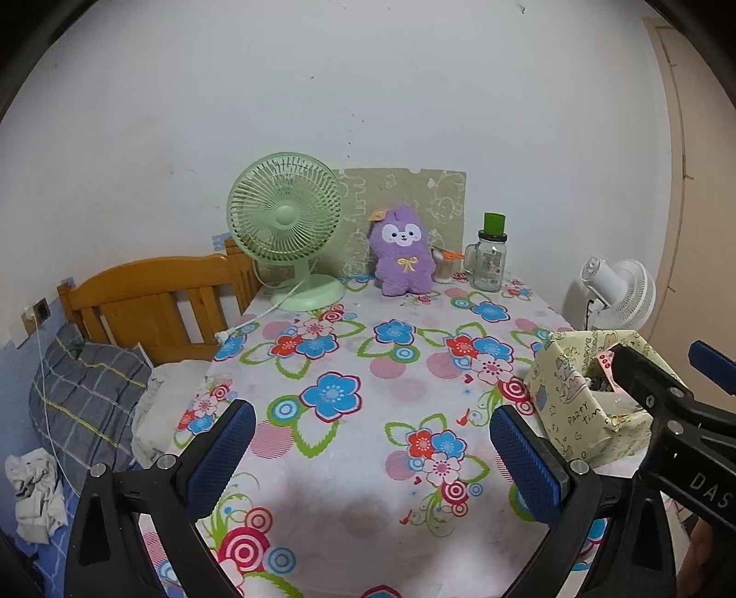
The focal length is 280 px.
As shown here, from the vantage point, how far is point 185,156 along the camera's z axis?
0.53 meters

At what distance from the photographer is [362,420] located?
1.089 ft

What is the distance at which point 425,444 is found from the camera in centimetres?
29.5

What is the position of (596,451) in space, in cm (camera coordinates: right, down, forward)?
(22.3, 12.8, 19.0)

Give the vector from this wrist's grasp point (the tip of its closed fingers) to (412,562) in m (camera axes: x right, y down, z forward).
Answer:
(0.036, 0.175, 0.047)

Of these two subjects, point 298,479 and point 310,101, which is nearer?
point 298,479

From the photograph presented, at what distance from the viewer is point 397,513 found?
225 mm

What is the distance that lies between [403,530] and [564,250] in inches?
35.99

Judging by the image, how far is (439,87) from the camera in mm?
513

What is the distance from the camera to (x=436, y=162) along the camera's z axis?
619 millimetres

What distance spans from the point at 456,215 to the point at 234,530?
780 mm

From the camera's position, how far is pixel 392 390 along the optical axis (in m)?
0.38

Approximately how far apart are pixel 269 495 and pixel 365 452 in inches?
4.60

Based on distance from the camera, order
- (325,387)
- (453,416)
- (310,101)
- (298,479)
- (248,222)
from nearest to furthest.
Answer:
(298,479), (453,416), (325,387), (248,222), (310,101)

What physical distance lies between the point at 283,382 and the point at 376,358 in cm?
14.8

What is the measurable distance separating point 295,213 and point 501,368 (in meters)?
0.42

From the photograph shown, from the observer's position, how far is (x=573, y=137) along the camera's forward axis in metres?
0.56

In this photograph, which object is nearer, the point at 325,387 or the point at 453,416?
the point at 453,416

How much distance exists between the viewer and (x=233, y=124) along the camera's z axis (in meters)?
0.52

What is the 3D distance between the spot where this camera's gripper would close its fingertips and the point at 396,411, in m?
0.23

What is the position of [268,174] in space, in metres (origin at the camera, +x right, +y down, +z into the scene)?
(-0.176, -0.253, 0.416)

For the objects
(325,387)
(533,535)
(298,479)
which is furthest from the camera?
(325,387)

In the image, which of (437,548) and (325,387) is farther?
(325,387)

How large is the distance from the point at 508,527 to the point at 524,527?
0.02 meters

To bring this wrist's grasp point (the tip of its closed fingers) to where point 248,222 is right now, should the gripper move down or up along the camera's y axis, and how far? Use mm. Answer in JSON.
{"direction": "up", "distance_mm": 211}

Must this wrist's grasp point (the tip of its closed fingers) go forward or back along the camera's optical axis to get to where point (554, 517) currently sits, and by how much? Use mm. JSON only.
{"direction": "back", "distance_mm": 78}

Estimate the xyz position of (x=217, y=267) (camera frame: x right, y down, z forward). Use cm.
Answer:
(-40.7, -14.2, 66.2)
